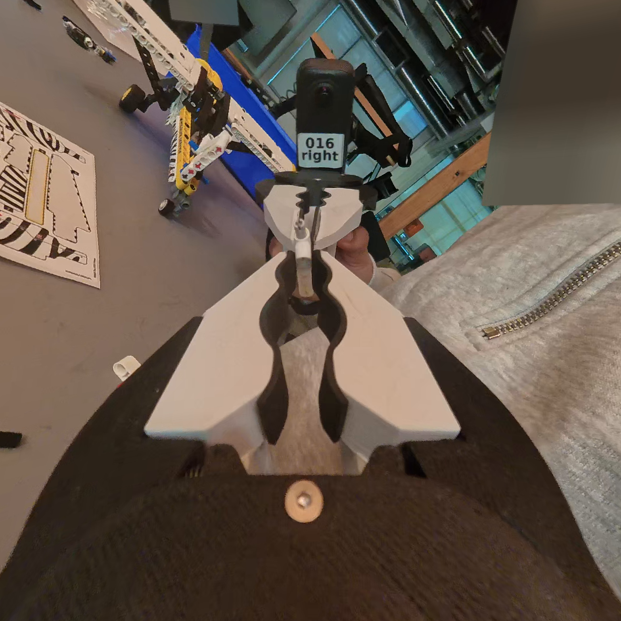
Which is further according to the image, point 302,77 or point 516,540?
point 302,77

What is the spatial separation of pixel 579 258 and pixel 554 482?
0.515 ft

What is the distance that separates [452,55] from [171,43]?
17.754 ft

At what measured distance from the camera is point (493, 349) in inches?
6.79

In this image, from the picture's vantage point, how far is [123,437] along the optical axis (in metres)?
0.065

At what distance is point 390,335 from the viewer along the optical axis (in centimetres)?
8.9

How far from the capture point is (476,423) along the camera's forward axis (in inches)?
2.69

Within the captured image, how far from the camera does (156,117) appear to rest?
40.7 cm

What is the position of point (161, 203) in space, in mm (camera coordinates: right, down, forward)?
(-139, -101, 289)

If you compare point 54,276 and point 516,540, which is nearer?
point 516,540

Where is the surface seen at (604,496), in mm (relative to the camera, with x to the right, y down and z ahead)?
(98, 61, 113)

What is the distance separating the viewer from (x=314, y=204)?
24.4cm

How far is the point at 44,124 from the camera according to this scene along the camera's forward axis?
0.224 meters

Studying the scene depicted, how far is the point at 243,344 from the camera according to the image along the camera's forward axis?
85 mm

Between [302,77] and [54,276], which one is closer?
[54,276]

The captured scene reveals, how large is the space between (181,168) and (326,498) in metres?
0.292

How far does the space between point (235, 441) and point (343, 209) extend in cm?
14.7
